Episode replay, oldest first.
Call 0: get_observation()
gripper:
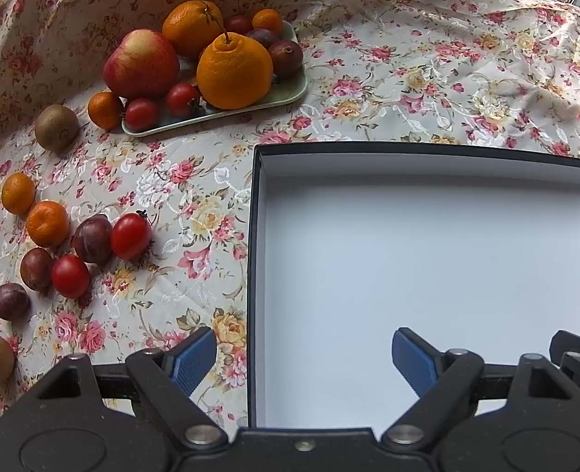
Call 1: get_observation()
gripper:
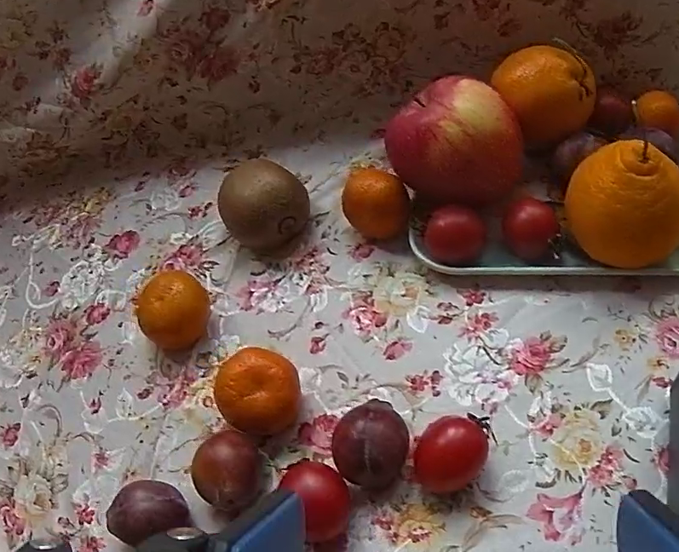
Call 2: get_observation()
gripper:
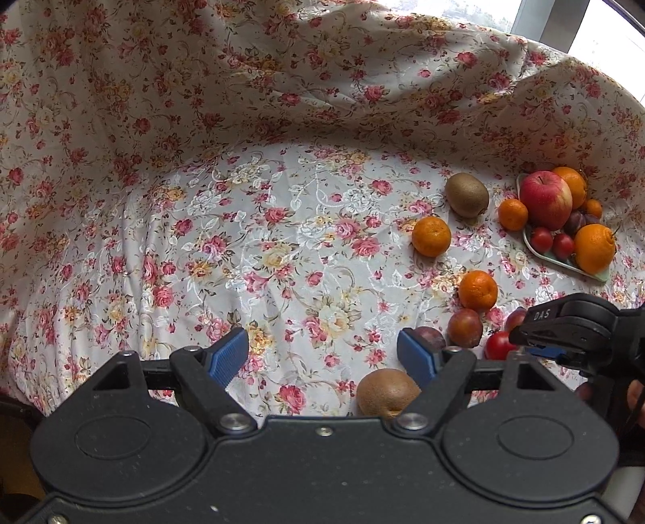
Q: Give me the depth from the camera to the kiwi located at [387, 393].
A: about 217 mm
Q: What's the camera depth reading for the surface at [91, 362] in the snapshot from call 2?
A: about 249 mm
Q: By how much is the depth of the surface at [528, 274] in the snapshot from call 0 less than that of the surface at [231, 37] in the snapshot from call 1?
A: 175 mm
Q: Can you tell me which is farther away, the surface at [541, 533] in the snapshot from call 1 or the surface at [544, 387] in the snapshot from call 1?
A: the surface at [544, 387] in the snapshot from call 1
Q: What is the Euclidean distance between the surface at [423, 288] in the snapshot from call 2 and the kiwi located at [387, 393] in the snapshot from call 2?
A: about 125 mm
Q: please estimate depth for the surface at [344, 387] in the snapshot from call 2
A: about 259 mm
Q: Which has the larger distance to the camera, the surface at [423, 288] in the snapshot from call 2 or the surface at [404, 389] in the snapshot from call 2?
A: the surface at [423, 288] in the snapshot from call 2
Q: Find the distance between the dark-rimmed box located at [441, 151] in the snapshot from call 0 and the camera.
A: about 231 mm
